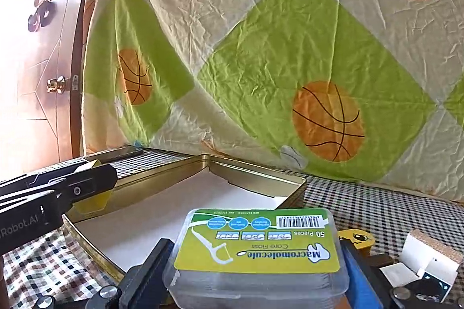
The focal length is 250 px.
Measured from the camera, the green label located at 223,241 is 0.11 meters away.
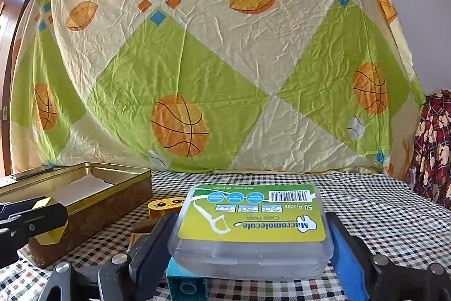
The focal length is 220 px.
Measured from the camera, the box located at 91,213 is 0.22 meters away.
